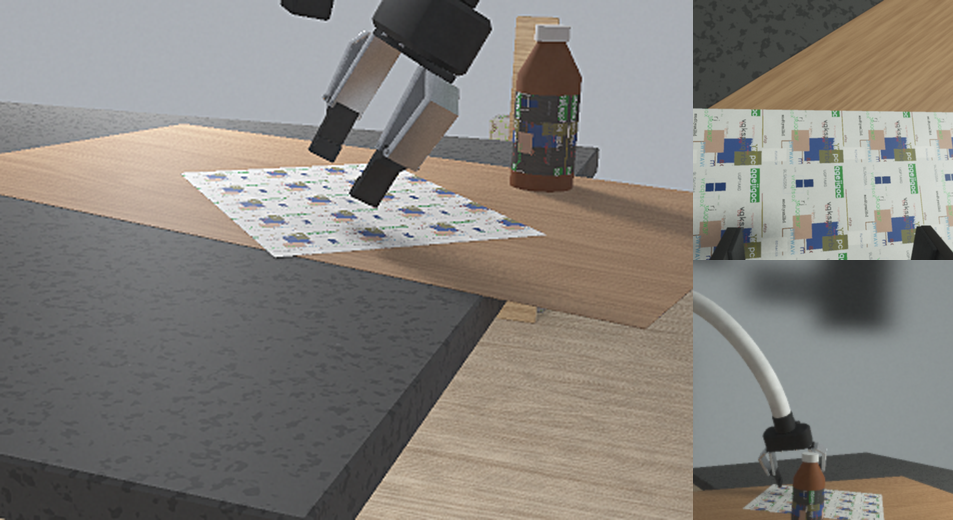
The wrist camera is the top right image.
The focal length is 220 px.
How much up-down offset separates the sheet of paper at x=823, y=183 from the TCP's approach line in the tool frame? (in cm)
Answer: 1.1cm up
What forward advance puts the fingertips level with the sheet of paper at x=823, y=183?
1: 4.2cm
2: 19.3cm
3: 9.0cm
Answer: 1
